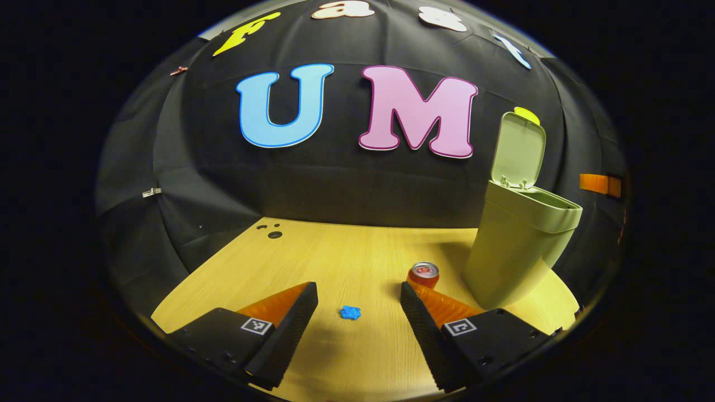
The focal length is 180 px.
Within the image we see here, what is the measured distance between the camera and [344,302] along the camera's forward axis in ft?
1.10

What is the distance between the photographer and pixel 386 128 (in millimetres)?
464

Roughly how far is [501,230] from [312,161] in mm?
544

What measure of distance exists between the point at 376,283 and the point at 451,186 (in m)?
0.42

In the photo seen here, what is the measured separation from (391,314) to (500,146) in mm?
472

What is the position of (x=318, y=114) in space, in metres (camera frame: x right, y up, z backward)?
(-0.115, 0.308, -0.450)

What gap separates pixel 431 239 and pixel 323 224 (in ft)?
1.35

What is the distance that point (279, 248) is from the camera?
1.689 ft

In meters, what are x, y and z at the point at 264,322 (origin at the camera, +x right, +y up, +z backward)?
(-0.051, -0.072, -0.068)

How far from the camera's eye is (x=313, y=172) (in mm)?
554

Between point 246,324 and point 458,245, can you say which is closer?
point 246,324

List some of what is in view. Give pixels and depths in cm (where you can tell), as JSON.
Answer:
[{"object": "pop can", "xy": [424, 275], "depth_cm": 28.0}, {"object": "garbage bin", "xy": [516, 251]}, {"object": "wooden desktop", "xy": [335, 251], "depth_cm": 52.2}, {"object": "crumpled paper", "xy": [351, 312], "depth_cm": 28.9}]

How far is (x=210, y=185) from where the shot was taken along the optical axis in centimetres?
54.8

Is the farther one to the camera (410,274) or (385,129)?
(385,129)

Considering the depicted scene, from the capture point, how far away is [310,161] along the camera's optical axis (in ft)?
1.75

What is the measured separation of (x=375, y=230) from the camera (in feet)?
2.15

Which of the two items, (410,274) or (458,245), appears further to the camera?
(458,245)

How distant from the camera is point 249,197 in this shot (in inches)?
24.23
